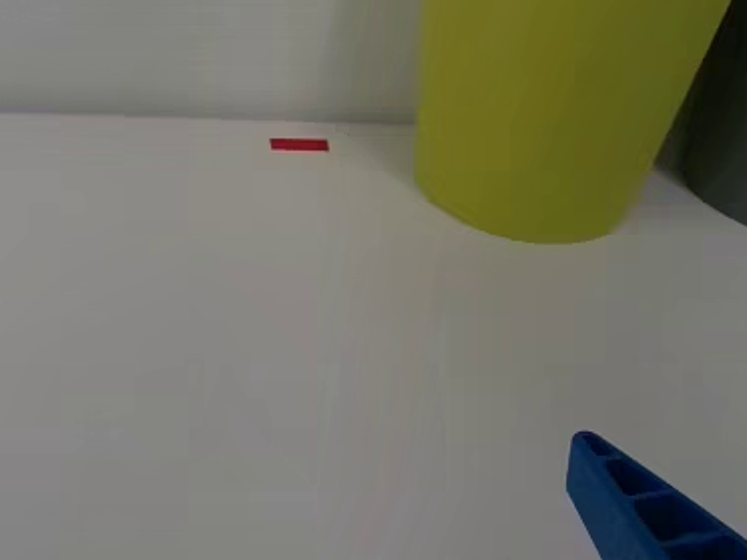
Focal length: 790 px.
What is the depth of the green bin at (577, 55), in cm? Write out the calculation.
Physical span ≈ 16.3 cm
Edges: (422, 25), (709, 44)
Apparent span = √((709 - 422)² + (44 - 25)²) = 288 px
Depth = focal length × physical span / apparent span = 790 × 16.3 / 288 = 44.7 cm
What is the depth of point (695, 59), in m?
0.447
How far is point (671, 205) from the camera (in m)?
0.570
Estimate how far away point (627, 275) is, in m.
0.488
